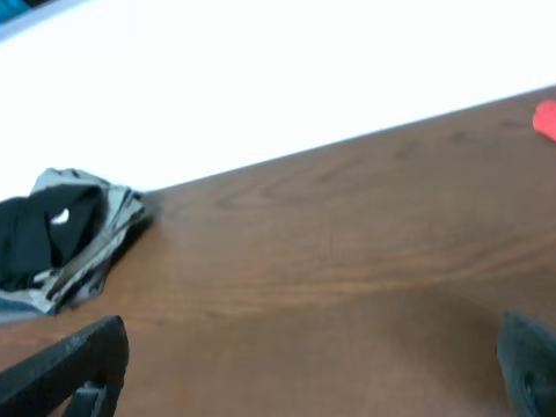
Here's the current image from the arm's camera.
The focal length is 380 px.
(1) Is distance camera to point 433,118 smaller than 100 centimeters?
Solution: yes
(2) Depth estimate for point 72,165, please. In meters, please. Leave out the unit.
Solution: 0.813
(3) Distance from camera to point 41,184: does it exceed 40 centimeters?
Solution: yes
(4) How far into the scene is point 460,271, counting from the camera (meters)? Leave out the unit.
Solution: 0.410
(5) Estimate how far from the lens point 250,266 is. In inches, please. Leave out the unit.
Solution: 21.7
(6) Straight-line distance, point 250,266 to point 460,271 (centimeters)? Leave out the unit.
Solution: 28.4
